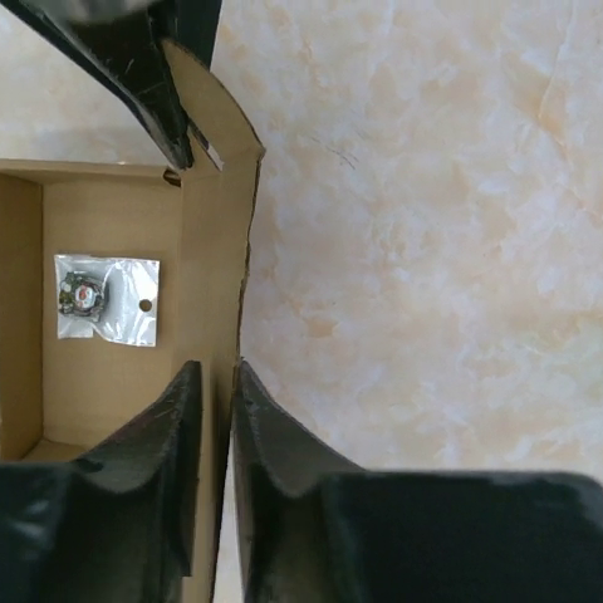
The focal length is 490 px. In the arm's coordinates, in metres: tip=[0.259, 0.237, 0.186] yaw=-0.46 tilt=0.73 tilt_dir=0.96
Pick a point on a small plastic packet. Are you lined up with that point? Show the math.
Small plastic packet: pixel (106, 294)
Spot straight below the gripper: (183, 294)
Gap right in the picture ≈ -0.048 m
Gap up in the picture ≈ 0.002 m
Picture right, in the arm's axes = (cos(yaw), sin(yaw)) = (cos(-0.46), sin(-0.46)) = (0.896, -0.444)
Picture up, in the arm's axes = (-sin(yaw), cos(yaw)) = (0.444, 0.896)
Move = gap right × picture right + gap up × picture up = -0.048 × (0.896, -0.444) + 0.002 × (0.444, 0.896) = (-0.042, 0.023) m
New position = tip + move = (0.259, 0.237) + (-0.042, 0.023) = (0.217, 0.260) m
Distance to move = √((-0.042)² + 0.023²) = 0.048 m
Lined up (within 0.02 m)? 0.048 ≥ 0.02, so no
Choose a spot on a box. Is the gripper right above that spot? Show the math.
Box: pixel (67, 392)
Spot straight below the gripper: (183, 294)
Gap right in the picture ≈ -0.075 m
Gap up in the picture ≈ -0.063 m
Picture right, in the arm's axes = (cos(yaw), sin(yaw)) = (cos(-0.46), sin(-0.46)) = (0.896, -0.444)
Picture up, in the arm's axes = (-sin(yaw), cos(yaw)) = (0.444, 0.896)
Move = gap right × picture right + gap up × picture up = -0.075 × (0.896, -0.444) + (-0.063) × (0.444, 0.896) = (-0.095, -0.023) m
New position = tip + move = (0.259, 0.237) + (-0.095, -0.023) = (0.164, 0.214) m
Distance to move = √((-0.095)² + (-0.023)²) = 0.098 m
Lined up (within 0.02 m)? 0.098 ≥ 0.02, so no
